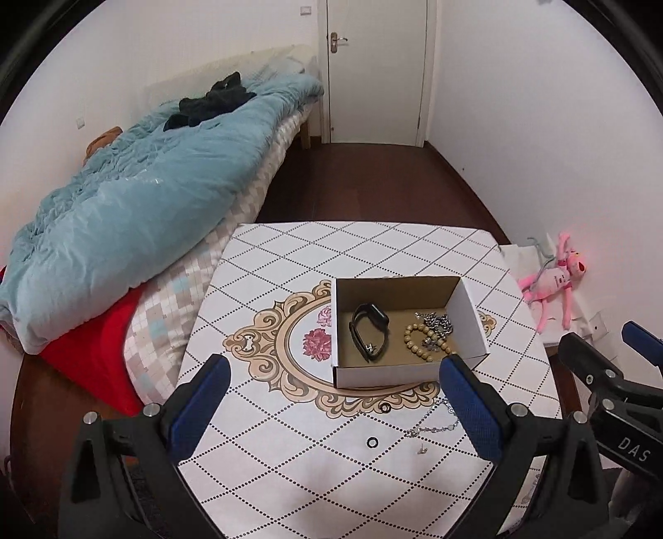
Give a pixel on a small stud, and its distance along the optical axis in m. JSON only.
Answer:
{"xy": [422, 450], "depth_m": 0.236}

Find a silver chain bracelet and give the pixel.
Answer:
(437,423)

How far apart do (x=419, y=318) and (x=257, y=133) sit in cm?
66.3

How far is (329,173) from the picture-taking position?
161.4cm

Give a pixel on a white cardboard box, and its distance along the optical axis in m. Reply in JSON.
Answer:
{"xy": [468, 319], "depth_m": 0.292}

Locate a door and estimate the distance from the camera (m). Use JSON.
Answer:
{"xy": [375, 71], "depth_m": 1.499}

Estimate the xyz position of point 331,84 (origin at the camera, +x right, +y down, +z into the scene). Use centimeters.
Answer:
(-1.6, -158.7, 159.8)

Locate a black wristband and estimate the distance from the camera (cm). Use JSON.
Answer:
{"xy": [369, 332], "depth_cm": 34.4}

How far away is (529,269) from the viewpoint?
732 millimetres

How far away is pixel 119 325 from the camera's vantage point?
0.280 meters

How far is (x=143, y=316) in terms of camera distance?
313 millimetres

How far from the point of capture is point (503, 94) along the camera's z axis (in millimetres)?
800

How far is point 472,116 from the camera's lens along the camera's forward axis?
1.157 m

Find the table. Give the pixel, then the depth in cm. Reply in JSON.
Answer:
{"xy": [332, 249], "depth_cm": 45.5}

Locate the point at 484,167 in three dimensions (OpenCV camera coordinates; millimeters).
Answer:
(871, -659, 1179)

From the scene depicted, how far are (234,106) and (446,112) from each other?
148.4 cm

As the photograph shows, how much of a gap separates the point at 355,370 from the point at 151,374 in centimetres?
29.4

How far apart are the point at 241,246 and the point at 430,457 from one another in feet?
1.526

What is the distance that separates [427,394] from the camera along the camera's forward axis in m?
0.283

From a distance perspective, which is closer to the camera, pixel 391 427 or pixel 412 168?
pixel 391 427

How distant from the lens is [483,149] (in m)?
1.134

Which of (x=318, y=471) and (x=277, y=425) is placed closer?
(x=318, y=471)

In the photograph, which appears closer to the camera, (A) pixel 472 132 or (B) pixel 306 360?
(B) pixel 306 360
